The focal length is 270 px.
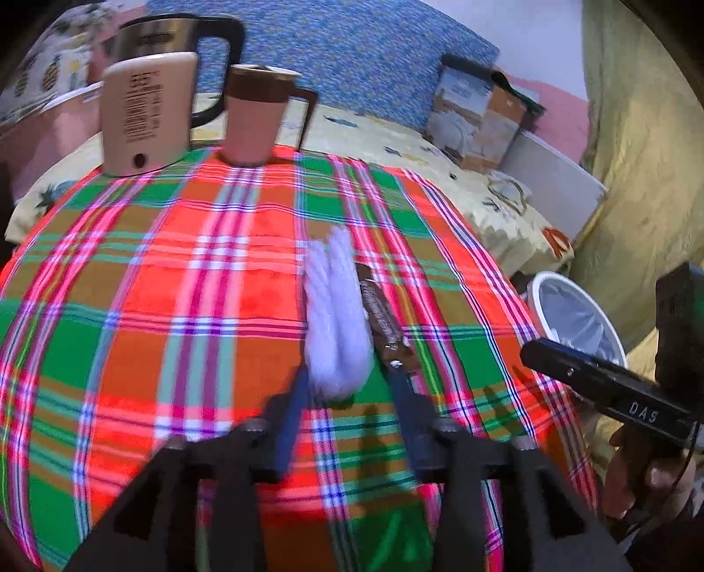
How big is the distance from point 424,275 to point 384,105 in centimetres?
141.2

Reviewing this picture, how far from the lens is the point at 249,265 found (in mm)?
191

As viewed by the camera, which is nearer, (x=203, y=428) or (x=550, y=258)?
(x=203, y=428)

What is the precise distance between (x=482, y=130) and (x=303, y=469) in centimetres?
140.8

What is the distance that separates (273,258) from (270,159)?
213mm

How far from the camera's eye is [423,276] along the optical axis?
247 millimetres

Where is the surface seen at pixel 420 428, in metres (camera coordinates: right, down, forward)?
(0.024, 0.041, 0.080)

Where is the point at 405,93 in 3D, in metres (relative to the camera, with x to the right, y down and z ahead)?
(0.313, -1.154, 1.135)

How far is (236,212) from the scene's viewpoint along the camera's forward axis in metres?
0.230

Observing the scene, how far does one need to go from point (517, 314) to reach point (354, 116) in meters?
1.304

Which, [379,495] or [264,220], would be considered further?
[264,220]

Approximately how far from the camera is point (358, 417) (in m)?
0.142

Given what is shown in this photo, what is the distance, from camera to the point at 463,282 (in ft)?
0.866

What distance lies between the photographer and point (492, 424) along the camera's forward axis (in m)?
0.162

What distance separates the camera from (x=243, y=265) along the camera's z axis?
189 mm

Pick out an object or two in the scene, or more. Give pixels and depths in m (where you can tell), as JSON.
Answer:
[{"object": "brown lid", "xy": [258, 84], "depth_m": 0.222}, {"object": "plaid tablecloth", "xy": [176, 286], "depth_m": 0.158}, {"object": "cream kettle", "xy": [145, 110]}, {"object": "brown snack wrapper", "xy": [383, 317], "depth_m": 0.181}, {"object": "white foam net sleeve", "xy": [337, 317]}, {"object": "cardboard box", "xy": [480, 119], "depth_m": 0.925}]

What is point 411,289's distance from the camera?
230 mm

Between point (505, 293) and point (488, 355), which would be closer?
point (488, 355)
